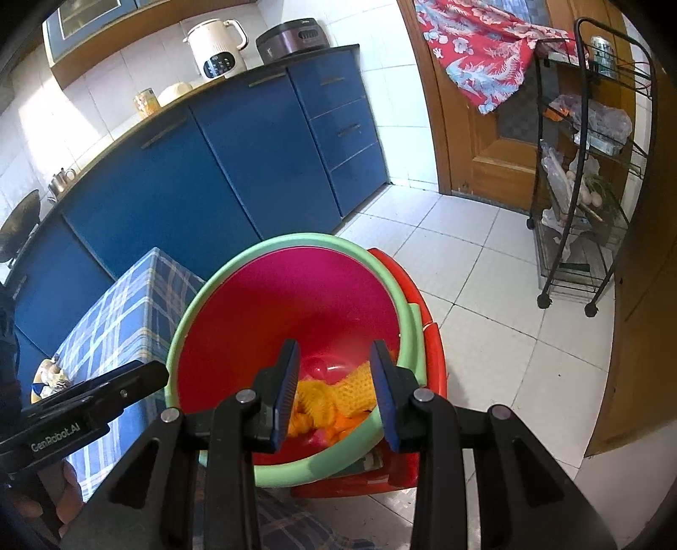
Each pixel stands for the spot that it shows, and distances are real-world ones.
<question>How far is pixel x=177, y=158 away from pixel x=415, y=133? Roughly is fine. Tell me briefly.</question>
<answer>approx 38 inches</answer>
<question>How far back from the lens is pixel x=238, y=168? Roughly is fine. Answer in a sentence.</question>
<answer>The depth is 29 inches.</answer>
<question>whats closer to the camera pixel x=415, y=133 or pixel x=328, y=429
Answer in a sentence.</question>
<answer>That's pixel x=328, y=429.</answer>
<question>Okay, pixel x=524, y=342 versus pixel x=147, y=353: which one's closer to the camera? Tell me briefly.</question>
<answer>Pixel x=147, y=353, by the look of it.</answer>
